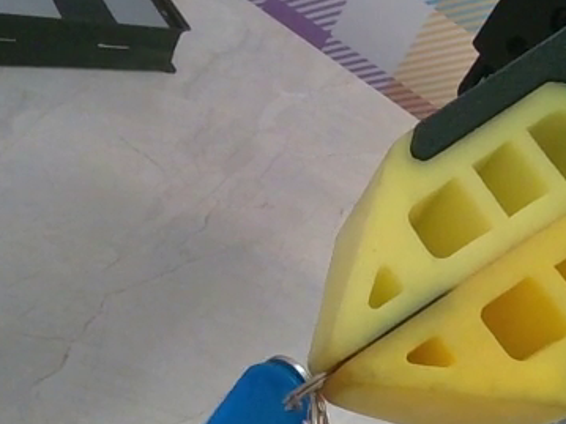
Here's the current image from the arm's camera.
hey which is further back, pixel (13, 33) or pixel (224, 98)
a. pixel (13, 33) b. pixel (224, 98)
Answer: b.
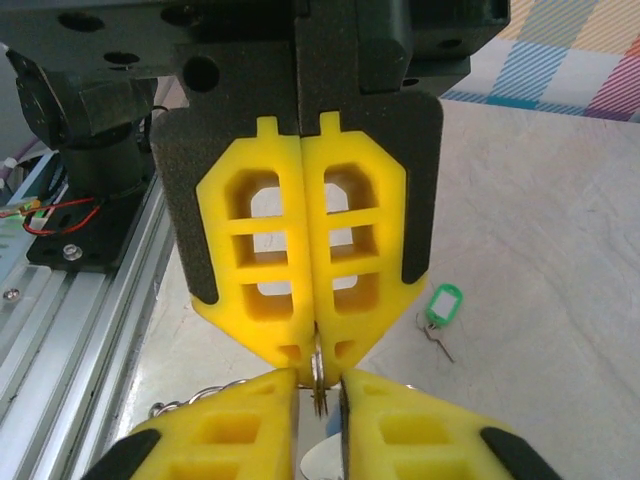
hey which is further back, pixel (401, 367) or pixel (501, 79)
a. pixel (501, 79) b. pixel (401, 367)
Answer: a.
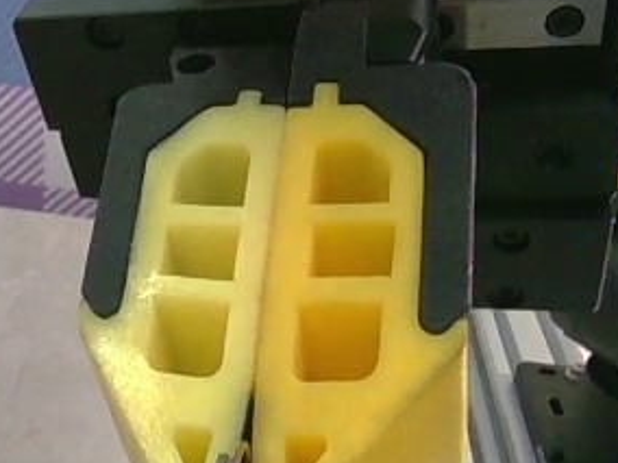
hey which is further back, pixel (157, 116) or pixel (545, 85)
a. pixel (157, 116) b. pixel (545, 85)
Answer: b.
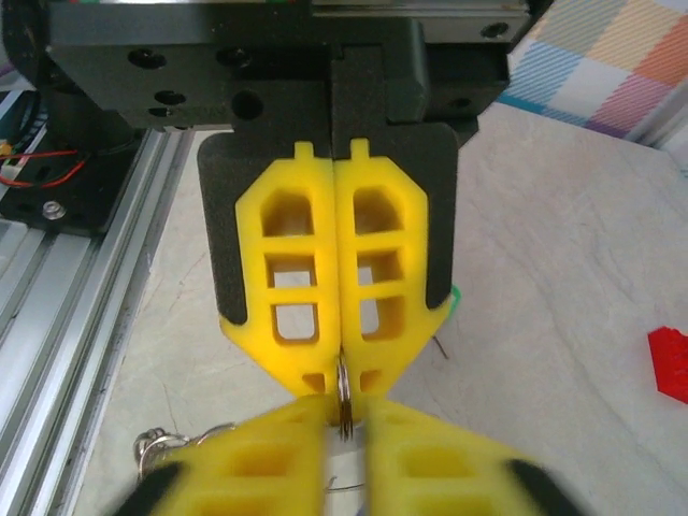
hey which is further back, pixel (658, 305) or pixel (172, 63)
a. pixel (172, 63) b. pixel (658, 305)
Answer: b.
